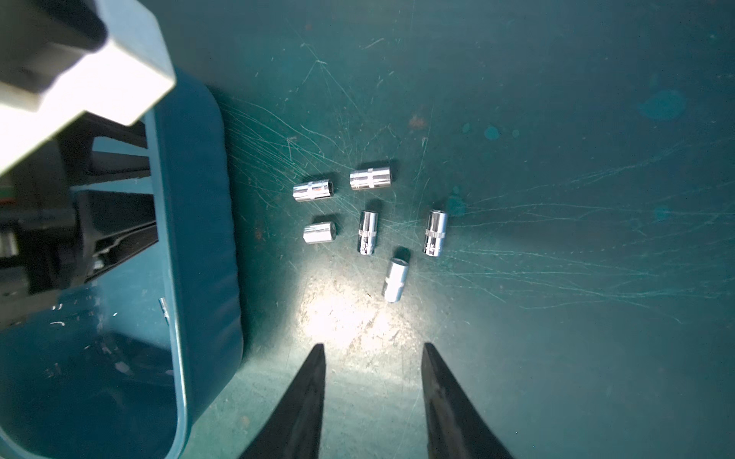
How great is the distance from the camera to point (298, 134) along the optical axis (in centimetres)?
18.0

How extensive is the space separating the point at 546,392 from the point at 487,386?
1.36 inches

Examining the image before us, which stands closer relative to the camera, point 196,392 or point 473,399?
point 196,392

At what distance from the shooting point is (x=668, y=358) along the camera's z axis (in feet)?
0.48

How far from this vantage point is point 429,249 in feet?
0.53

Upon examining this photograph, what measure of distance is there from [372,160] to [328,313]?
4.16 inches

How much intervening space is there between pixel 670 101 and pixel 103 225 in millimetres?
302

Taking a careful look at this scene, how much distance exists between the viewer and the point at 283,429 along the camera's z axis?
2.39 inches

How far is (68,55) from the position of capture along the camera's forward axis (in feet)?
0.24

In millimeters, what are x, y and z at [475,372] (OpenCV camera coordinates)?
(72, 93, 170)

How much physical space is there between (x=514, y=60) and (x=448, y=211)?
0.09 meters

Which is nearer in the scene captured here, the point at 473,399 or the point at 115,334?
the point at 473,399

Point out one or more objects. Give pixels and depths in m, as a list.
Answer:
- storage box [198,239]: 0.149 m
- mat [557,119]: 0.149 m

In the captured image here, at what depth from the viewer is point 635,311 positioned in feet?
0.49

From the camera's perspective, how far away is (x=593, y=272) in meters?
0.15

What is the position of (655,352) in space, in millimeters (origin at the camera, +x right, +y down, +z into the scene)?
(168, 71, 149)

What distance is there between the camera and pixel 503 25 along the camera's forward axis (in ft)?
0.49

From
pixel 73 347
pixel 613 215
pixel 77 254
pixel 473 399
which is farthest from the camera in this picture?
pixel 73 347
